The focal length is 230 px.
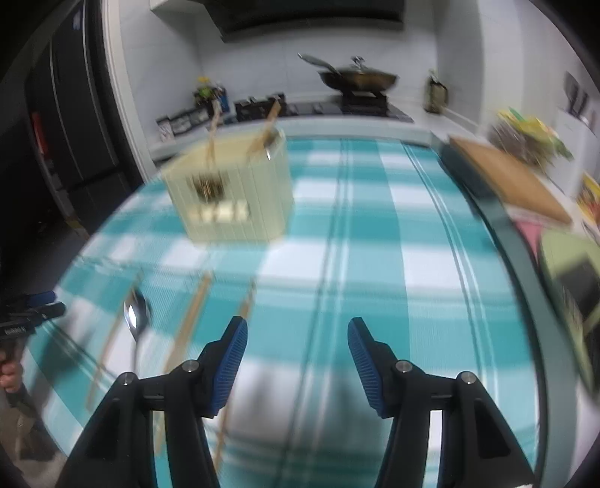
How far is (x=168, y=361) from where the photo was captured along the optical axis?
8.13 inches

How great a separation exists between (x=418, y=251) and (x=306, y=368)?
208mm

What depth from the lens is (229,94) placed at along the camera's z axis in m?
1.026

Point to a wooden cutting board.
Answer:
(513,180)

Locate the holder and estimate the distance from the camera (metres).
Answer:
[232,192], 0.256 metres

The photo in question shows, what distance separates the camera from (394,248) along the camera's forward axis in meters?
0.289

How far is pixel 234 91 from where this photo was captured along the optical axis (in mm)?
1011

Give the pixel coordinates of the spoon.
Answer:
[136,312]

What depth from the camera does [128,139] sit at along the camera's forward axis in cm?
62.5

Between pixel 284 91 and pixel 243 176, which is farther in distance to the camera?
pixel 284 91

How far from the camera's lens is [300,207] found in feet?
1.239

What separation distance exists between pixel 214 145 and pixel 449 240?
0.401m

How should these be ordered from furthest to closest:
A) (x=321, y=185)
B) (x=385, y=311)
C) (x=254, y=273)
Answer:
(x=321, y=185)
(x=254, y=273)
(x=385, y=311)

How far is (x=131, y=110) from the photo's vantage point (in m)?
0.567

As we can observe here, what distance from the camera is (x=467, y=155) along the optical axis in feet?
1.125

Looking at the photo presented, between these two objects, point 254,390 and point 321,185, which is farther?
point 321,185

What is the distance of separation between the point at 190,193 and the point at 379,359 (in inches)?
10.85

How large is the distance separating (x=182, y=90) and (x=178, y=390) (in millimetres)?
1270

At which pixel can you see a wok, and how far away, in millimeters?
(360, 78), 592 millimeters

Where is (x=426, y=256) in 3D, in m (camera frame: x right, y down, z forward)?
(0.174, -0.005, 0.272)

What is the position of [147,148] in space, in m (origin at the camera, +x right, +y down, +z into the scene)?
(-0.606, -0.454, 0.715)

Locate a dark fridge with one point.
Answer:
(72,123)
